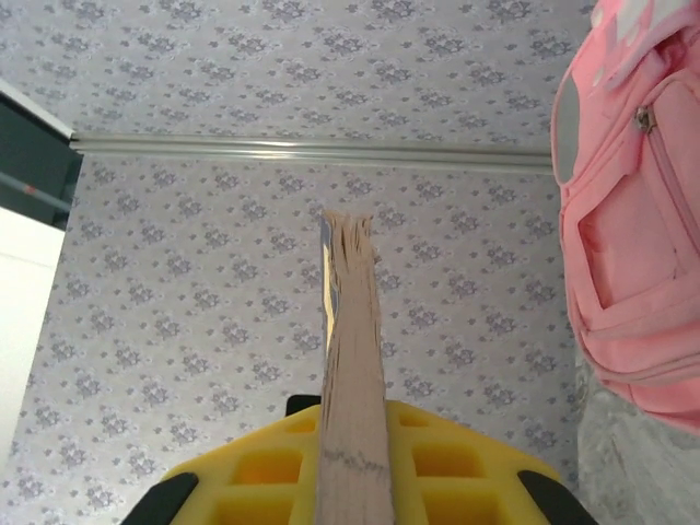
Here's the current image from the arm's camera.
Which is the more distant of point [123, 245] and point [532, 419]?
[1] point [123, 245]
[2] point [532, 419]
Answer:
1
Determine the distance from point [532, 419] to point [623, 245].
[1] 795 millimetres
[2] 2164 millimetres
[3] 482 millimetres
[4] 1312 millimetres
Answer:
3
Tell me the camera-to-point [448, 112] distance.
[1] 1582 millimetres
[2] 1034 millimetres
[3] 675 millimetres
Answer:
3
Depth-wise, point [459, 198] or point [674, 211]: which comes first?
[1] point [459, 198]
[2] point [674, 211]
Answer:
2
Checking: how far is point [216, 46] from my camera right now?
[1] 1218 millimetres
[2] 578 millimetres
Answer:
2
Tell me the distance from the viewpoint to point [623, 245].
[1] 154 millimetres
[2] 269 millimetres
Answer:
2
